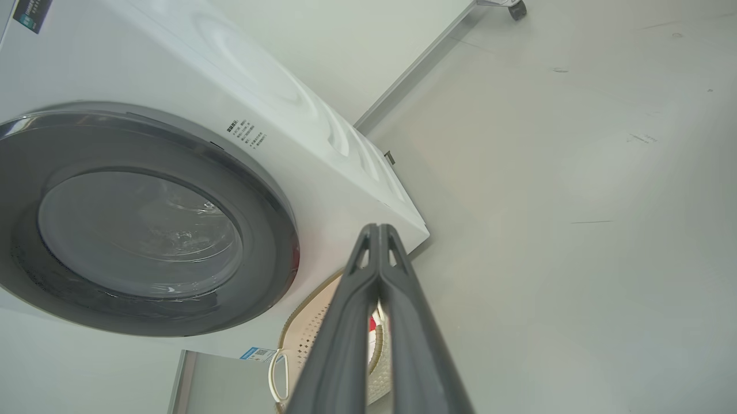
**Question:** Work out how far point (334, 240) is from the camera's viewpoint.
A: 506mm
B: 176mm
C: 250mm
D: 356mm
**Answer:** A

**Question:** what is distance of point (155, 80) to the camera
A: 146mm
B: 303mm
C: 437mm
D: 210mm
**Answer:** B

**Question:** What's the distance from my viewpoint to point (282, 39)?
A: 775mm
B: 202mm
C: 103mm
D: 396mm
**Answer:** A

**Question:** Depth of point (376, 79) from the viewer?
A: 411mm
B: 902mm
C: 187mm
D: 1982mm
**Answer:** B

**Question:** how far away is point (452, 145) from the camera in this shot
A: 687mm
B: 474mm
**Answer:** A

**Question:** Let me know the depth of point (365, 207).
A: 105mm
B: 49mm
C: 225mm
D: 481mm
**Answer:** D

